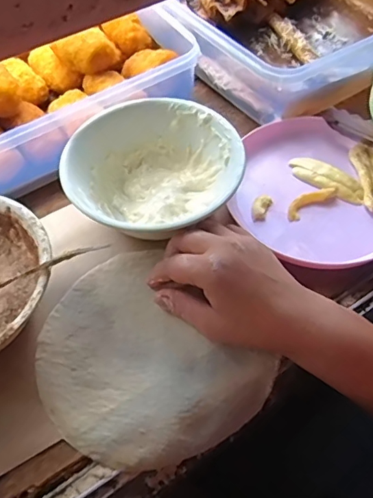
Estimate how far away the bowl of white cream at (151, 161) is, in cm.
44.9
